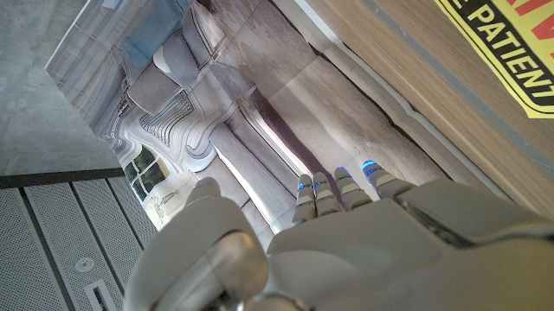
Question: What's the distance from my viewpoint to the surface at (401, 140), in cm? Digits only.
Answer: 37.2

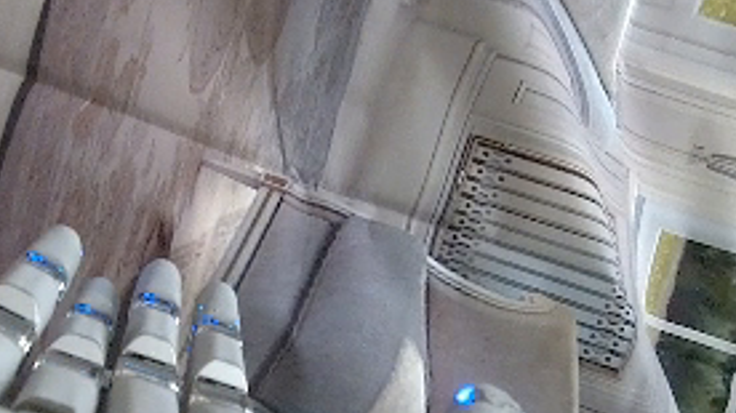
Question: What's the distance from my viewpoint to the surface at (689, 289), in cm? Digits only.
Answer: 70.1

